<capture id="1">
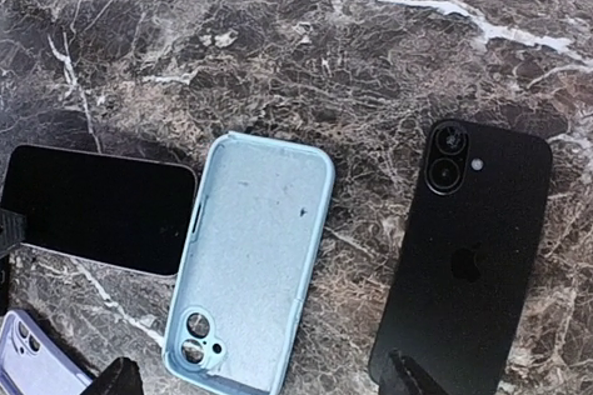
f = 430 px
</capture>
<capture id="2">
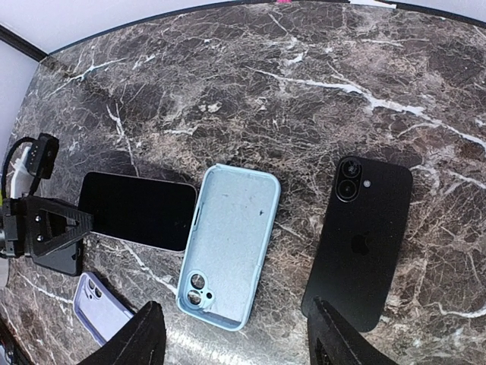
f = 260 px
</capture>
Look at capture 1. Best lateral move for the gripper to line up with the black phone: right.
